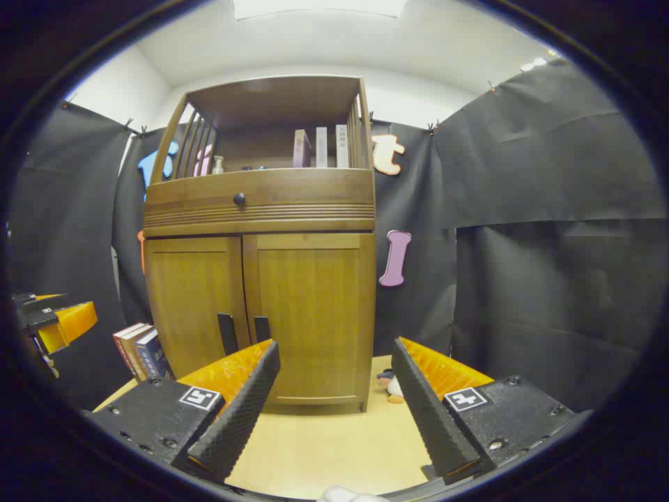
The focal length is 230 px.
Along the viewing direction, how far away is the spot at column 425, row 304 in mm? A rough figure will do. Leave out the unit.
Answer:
1095
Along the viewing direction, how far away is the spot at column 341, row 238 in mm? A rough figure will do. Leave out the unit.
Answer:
447
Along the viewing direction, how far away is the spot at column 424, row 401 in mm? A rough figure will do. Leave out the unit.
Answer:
75
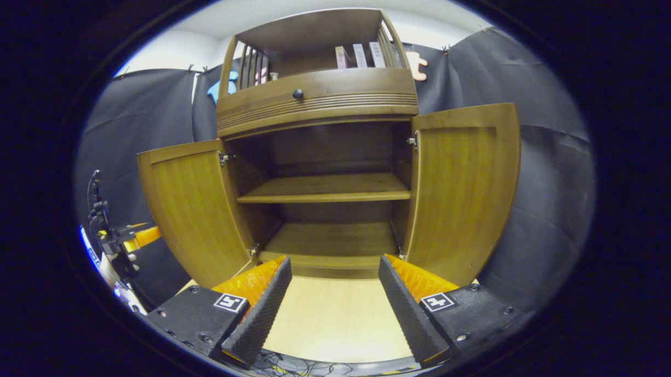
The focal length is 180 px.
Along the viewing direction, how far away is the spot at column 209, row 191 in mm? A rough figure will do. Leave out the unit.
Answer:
405
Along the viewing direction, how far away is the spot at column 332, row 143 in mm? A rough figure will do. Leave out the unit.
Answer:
707
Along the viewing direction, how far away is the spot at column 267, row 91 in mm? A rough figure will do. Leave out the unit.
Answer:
365
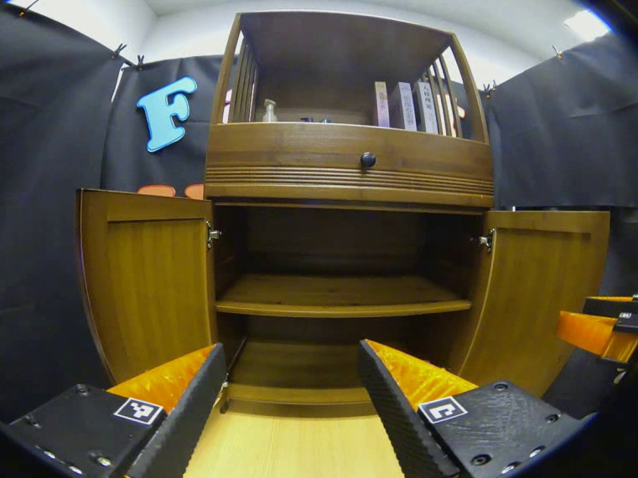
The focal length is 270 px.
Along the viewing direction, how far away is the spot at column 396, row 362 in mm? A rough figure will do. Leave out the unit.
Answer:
116
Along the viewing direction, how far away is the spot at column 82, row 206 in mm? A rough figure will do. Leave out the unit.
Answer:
158
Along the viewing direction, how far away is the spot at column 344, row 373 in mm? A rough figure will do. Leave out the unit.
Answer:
638
